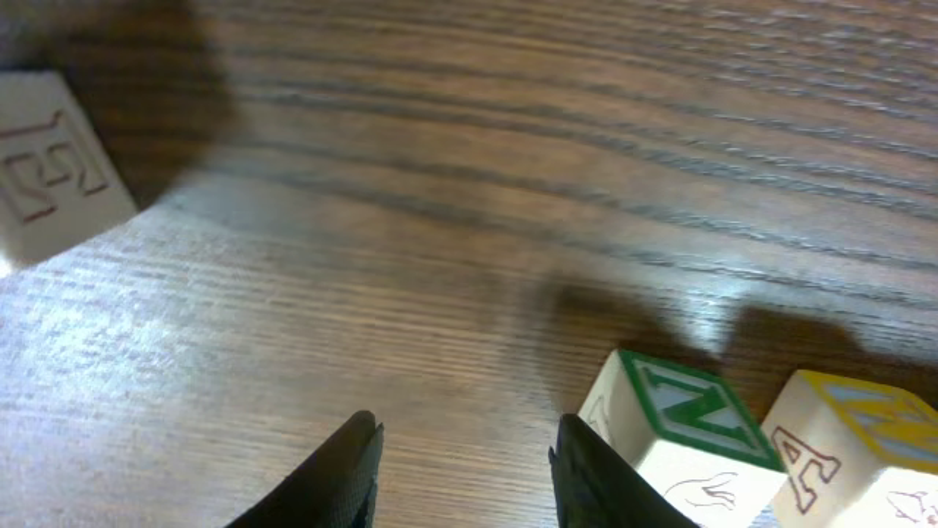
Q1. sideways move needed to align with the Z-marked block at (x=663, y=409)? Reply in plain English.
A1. For the Z-marked block at (x=663, y=409): 4 cm to the right.

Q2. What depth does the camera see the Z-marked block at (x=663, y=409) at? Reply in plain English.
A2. The camera is 10 cm from the Z-marked block at (x=663, y=409).

